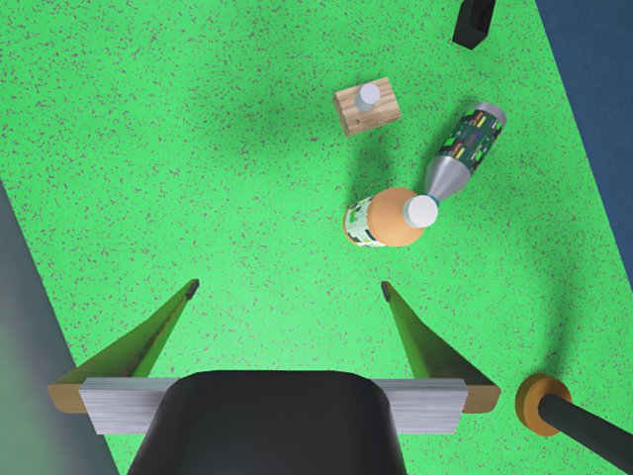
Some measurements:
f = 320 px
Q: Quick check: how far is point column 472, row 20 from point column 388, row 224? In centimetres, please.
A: 41.6 centimeters.
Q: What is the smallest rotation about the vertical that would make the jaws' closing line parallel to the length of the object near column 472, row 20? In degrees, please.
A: 75 degrees.
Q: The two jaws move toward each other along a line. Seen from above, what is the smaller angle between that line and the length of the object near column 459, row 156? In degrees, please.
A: 54 degrees.
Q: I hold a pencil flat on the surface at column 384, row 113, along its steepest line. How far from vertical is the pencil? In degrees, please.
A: 90 degrees.
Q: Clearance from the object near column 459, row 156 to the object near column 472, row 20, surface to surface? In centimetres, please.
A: 10.7 centimeters.
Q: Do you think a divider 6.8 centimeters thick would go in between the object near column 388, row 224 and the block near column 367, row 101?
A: Yes.
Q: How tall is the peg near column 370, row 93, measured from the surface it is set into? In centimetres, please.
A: 2.5 centimeters.
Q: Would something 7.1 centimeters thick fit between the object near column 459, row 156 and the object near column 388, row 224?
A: No.
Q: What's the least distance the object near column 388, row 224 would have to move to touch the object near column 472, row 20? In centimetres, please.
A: 29.3 centimeters.
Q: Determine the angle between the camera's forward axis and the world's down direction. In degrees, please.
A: 11 degrees.
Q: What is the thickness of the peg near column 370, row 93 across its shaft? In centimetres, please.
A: 2.7 centimeters.
